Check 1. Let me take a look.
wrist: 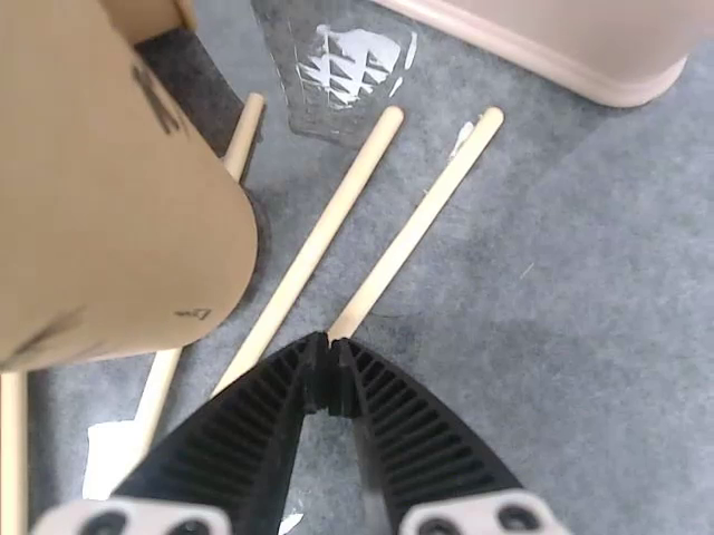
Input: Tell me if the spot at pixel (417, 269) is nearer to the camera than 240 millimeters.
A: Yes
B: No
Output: A
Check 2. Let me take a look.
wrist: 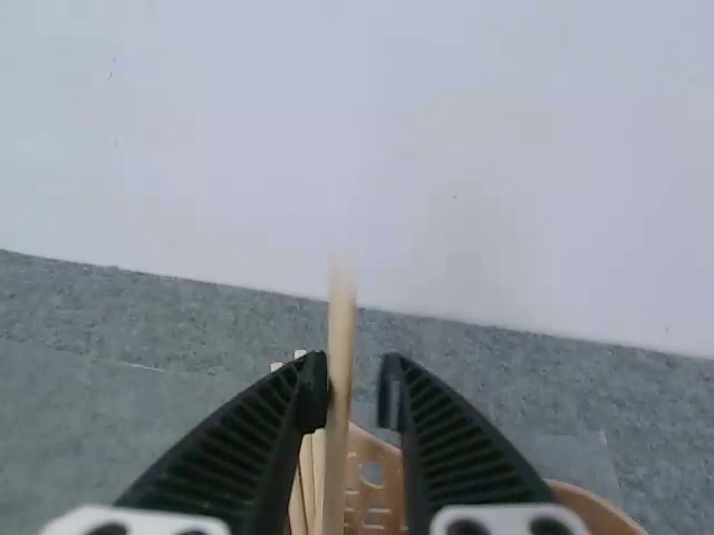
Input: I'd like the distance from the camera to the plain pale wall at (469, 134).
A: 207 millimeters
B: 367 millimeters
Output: B
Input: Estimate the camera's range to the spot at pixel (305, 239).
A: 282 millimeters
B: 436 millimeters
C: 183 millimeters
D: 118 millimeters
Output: B
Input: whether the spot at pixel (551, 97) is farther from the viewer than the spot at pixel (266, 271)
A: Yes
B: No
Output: B
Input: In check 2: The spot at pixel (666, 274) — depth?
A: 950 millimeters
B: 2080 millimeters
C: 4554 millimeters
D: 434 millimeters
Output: D
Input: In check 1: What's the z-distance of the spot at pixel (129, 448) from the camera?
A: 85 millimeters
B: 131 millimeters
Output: B
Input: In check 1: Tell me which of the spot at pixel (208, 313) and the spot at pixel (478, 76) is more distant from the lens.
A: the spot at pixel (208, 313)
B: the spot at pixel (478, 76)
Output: B
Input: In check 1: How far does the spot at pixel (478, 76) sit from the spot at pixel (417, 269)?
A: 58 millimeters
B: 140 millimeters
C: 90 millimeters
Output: A
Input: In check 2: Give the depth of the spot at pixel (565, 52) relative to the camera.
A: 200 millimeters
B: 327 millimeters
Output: B
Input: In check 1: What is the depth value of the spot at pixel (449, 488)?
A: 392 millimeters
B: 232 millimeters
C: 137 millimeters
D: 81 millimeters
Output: D
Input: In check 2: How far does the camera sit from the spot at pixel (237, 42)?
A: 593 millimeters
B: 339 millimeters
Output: B
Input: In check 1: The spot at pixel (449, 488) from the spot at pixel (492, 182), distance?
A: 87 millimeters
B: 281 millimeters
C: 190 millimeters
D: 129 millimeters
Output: A
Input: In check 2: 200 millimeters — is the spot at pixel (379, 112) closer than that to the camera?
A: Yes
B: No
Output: B
